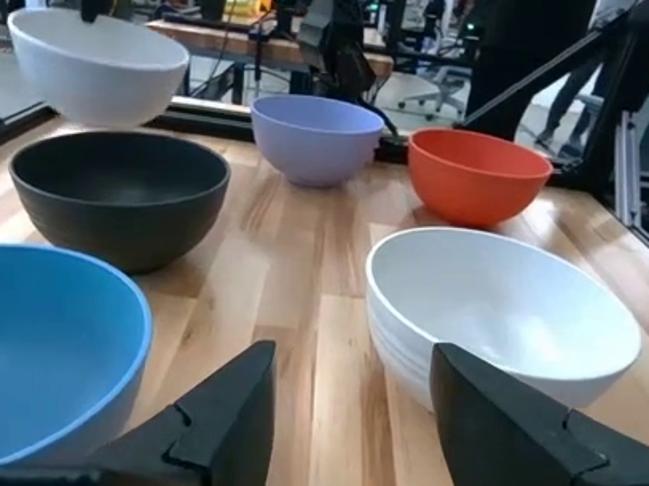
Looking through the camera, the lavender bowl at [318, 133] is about 50.5 cm away.
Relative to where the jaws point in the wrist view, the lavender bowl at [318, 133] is 1.7 cm up.
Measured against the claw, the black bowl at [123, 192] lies left.
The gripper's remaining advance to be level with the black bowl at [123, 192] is 32.6 cm.
